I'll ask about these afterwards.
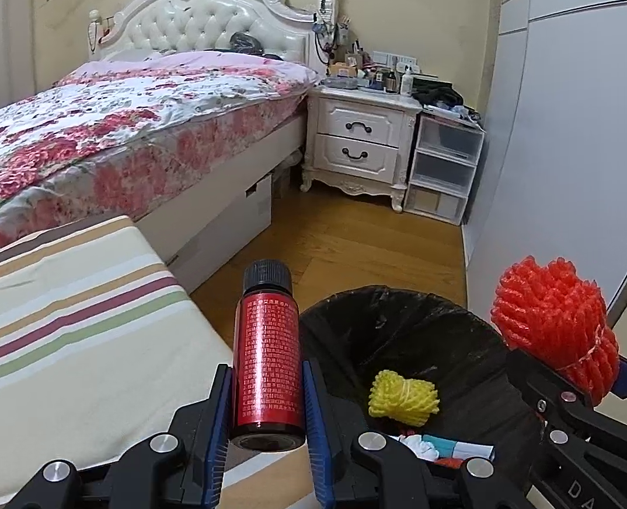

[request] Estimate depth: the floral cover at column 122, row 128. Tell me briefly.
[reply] Somewhere near 689 mm.
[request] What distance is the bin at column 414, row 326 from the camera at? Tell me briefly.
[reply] Roughly 394 mm.
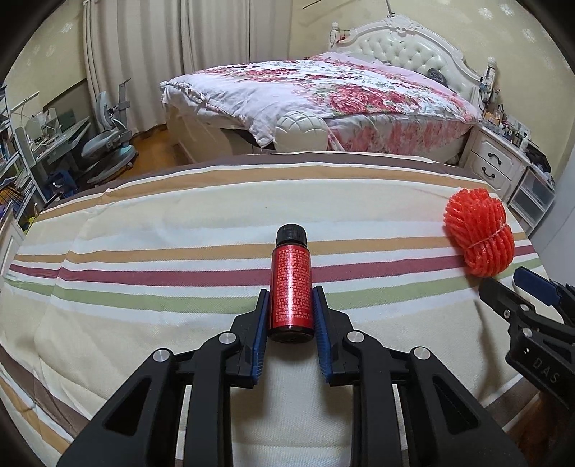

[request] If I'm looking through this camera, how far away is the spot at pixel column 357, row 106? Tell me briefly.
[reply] 428 mm from the camera.
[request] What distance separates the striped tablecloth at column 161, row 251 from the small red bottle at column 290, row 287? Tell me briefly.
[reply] About 108 mm apart.
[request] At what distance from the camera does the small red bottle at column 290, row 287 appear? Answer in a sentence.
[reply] It's 107 mm away.
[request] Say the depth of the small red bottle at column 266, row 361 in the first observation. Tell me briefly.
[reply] Roughly 106 mm from the viewpoint.
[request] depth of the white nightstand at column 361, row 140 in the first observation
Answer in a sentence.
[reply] The depth is 1658 mm.
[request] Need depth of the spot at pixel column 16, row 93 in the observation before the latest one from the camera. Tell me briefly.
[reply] Looks like 1967 mm.
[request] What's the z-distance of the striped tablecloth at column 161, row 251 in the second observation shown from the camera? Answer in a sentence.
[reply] I'd estimate 149 mm.
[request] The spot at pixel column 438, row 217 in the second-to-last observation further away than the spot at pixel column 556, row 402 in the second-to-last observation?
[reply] Yep
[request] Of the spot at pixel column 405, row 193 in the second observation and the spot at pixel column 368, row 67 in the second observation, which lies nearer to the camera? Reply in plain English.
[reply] Closer: the spot at pixel column 405, row 193 in the second observation
